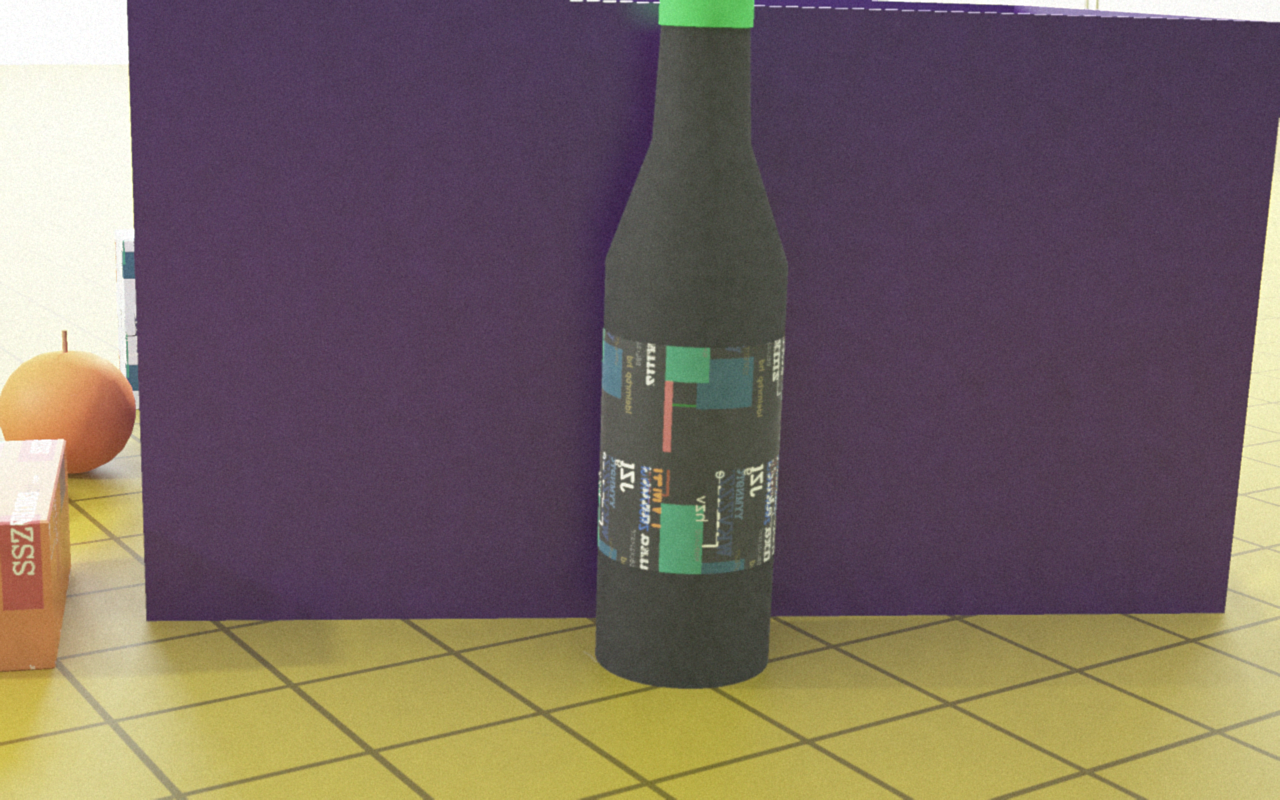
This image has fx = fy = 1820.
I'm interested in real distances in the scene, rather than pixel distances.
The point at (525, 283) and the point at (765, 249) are 0.096 metres apart.
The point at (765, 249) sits 0.579 metres from the camera.
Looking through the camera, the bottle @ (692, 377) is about 0.576 metres away.
